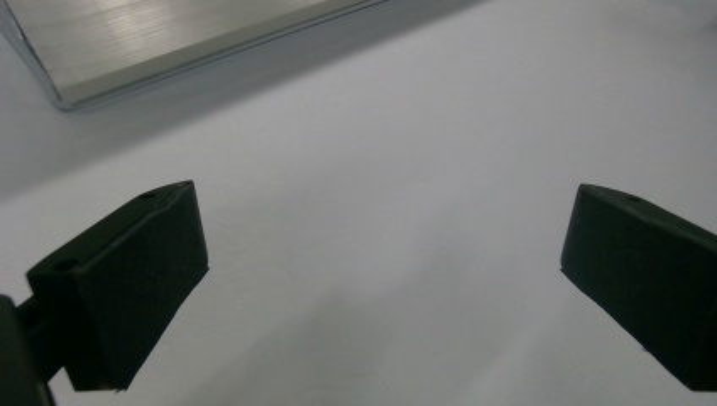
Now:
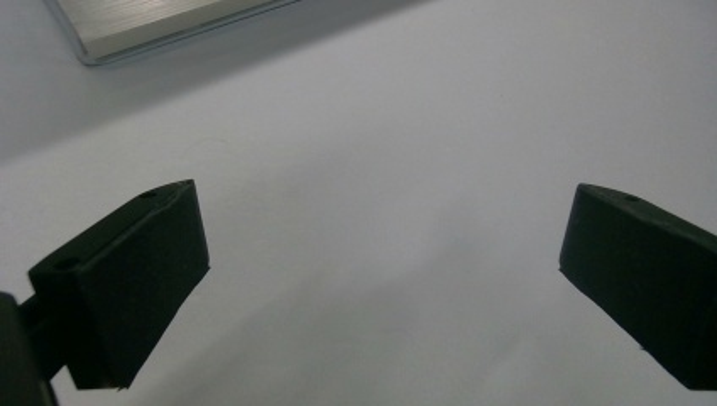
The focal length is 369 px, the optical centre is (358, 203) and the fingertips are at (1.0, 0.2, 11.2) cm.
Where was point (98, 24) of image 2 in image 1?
[74, 70]
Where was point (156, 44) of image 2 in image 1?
[132, 87]
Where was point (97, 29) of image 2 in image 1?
[72, 75]
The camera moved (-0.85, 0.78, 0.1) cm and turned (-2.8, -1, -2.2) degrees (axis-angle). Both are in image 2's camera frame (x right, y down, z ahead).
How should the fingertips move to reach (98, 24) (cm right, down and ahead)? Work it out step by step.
Same point in image 1: (74, 70)
Lens distortion: small
With the camera's turn undone = (74, 70) rotated by (2.8, 1, 2.2) degrees = (84, 40)
Parallax in y = 40 - 24 = 16 px
Pixels from centre = 40 - 203 = -163 px
Depth = (focal length × move down - pixels from centre × move ahead) / parallax = (369 × 0.78 - (-163) × 0.1) / 16 = (287.82 - (-16.3)) / 16 = 304.12 / 16 = 19.0 cm
Right of the camera ≈ -13.6 cm
Down from the camera ≈ -9.3 cm
Offset = (right, down, depth) - fingertips = (-13.6, -9.3, 19.0) - (1.0, 0.2, 11.2) = (-14.6, -9.5, 7.8) cm
Between the fingers? no
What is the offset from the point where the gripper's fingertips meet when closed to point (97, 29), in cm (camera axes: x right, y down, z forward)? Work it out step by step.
Same point in image 1: (72, 75)
Lens distortion: small
With the camera's turn undone = (72, 75) rotated by (2.8, 1, 2.2) degrees = (82, 45)
Parallax in y = 45 - 29 = 16 px
Pixels from centre = 45 - 203 = -158 px
Depth = (focal length × move down - pixels from centre × move ahead) / parallax = (369 × 0.78 - (-158) × 0.1) / 16 = (287.82 - (-15.8)) / 16 = 303.62 / 16 = 19.0 cm
Right of the camera ≈ -13.7 cm
Down from the camera ≈ -9.1 cm
Offset = (right, down, depth) - fingertips = (-13.7, -9.1, 19.0) - (1.0, 0.2, 11.2) = (-14.7, -9.3, 7.8) cm
Between the fingers? no
